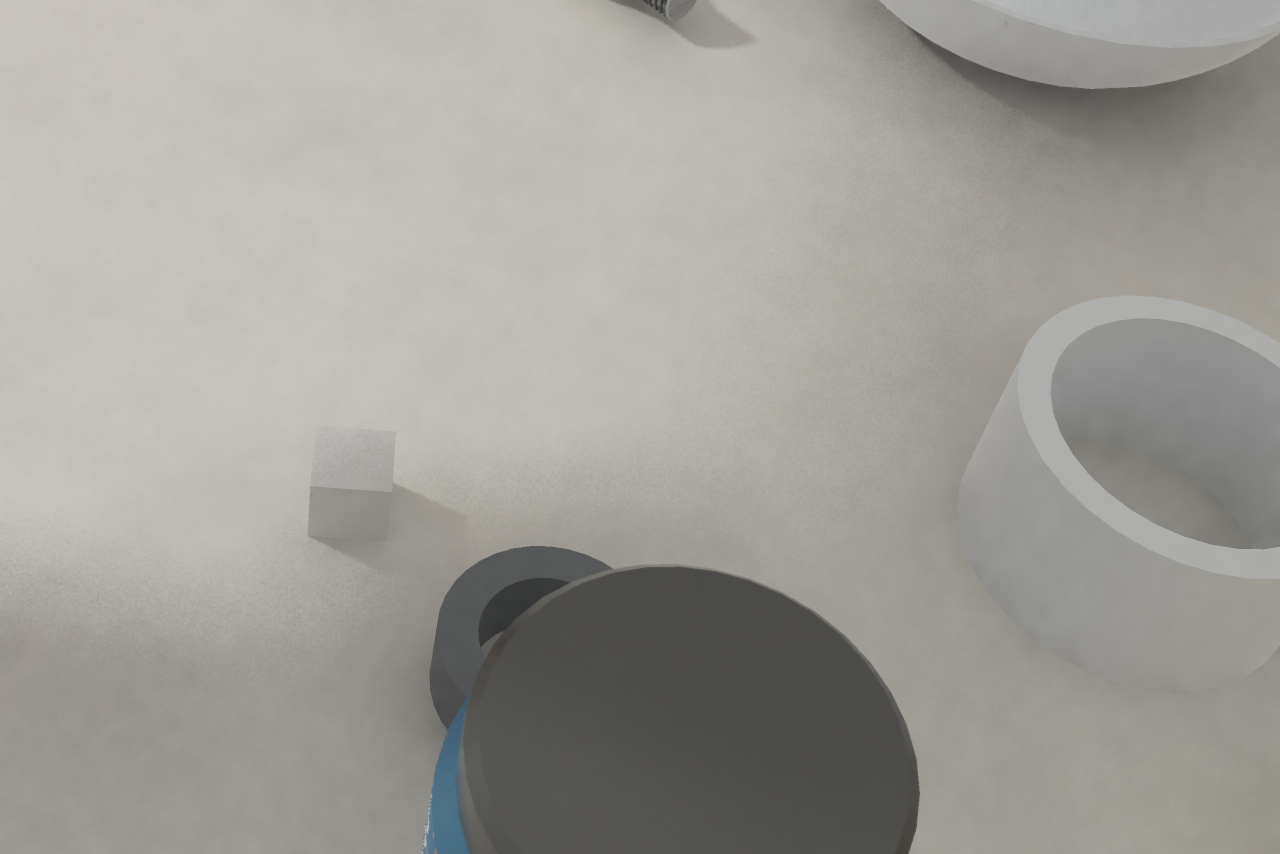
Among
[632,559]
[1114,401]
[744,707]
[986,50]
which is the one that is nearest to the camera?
[744,707]

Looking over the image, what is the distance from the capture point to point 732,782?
244 millimetres

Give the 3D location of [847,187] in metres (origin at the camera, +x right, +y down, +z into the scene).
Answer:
(0.066, -0.076, 0.543)

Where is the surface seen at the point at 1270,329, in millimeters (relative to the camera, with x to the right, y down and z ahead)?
(196, -30, 533)

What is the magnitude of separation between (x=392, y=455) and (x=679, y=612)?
0.17 metres

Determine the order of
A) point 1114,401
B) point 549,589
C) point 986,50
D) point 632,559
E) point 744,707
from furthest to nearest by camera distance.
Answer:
point 986,50 > point 1114,401 > point 632,559 > point 549,589 > point 744,707

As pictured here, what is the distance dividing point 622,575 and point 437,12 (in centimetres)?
34.6

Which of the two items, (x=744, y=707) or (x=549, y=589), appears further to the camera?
(x=549, y=589)

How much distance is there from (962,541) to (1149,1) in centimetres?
28.5

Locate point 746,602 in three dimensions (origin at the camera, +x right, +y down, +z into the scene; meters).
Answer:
(0.017, 0.027, 0.266)

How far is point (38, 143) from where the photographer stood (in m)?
0.49

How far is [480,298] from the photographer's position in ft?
1.58

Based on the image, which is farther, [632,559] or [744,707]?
[632,559]

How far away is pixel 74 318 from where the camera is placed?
0.45 m

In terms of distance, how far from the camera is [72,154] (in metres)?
0.49

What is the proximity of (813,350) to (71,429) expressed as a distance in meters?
0.20

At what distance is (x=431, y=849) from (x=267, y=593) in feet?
0.53

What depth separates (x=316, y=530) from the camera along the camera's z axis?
415 millimetres

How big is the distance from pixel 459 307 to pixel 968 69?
0.735ft

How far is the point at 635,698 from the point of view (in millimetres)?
251

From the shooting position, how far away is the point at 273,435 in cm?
43.5

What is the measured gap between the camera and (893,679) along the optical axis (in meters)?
0.42
